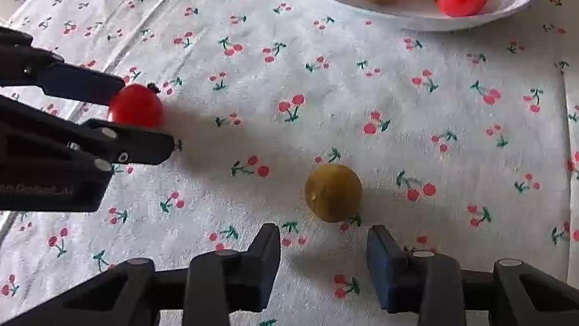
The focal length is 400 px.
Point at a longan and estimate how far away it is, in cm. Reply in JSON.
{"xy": [334, 193], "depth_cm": 15.6}
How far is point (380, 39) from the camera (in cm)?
24.0
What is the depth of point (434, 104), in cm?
20.9
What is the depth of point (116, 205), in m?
0.185
